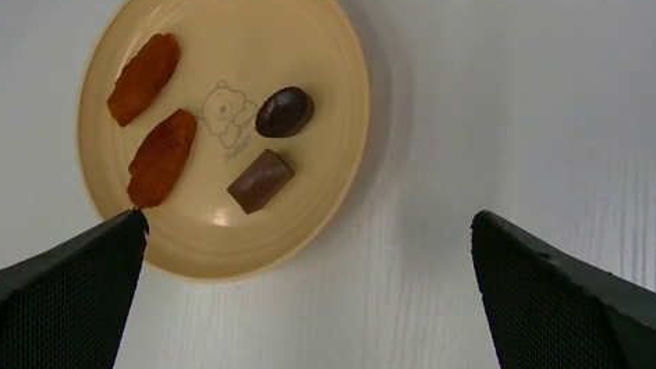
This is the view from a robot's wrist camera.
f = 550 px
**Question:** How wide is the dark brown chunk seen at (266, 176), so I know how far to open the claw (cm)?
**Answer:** Roughly 2.2 cm

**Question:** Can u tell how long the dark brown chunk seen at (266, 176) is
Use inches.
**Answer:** Roughly 1.4 in

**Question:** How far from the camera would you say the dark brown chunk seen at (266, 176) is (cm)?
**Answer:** Roughly 31.2 cm

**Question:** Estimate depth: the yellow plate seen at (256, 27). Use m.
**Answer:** Roughly 0.340 m

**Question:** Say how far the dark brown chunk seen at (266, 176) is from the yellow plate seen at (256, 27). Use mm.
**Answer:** Roughly 96 mm

